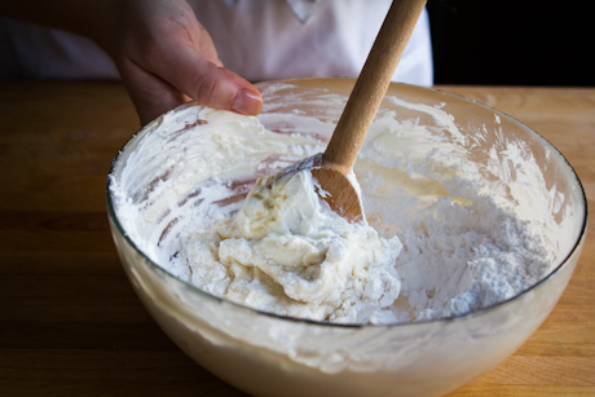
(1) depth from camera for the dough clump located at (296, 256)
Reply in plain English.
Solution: The depth is 14.0 inches.
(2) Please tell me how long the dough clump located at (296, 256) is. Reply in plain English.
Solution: Looks like 4.2 inches.
